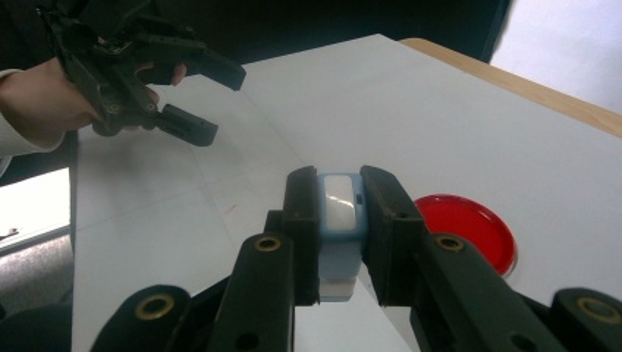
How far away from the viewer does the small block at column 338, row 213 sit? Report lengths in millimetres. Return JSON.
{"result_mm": 89}

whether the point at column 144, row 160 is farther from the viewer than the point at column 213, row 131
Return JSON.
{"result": true}

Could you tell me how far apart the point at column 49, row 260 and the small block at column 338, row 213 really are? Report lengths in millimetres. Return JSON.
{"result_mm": 1371}

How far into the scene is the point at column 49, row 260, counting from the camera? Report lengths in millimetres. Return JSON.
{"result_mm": 1083}

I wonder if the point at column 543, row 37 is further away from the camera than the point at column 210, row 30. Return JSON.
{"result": true}

